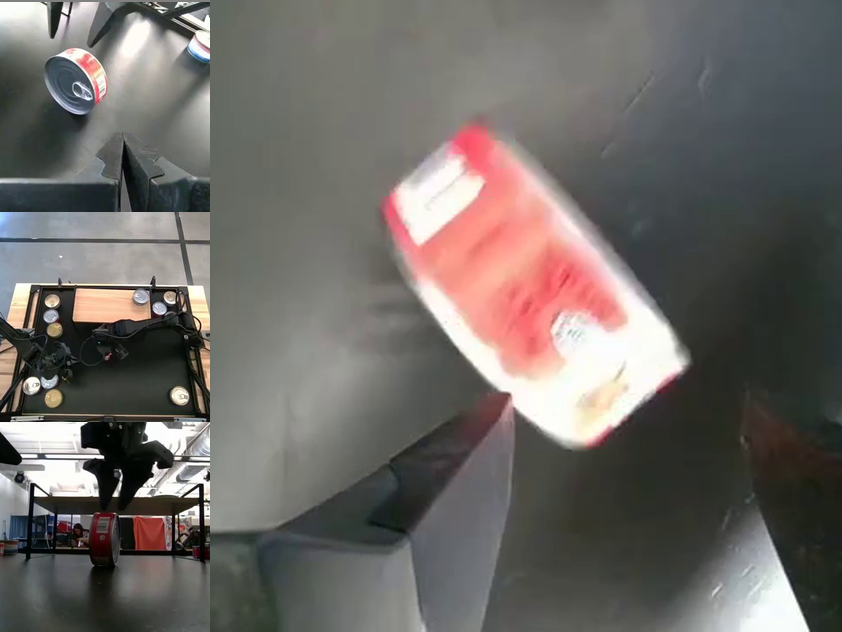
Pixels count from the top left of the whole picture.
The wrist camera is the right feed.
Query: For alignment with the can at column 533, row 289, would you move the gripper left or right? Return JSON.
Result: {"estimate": "left"}
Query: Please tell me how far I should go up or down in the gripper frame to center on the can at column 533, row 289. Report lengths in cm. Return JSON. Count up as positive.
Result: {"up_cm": 2}
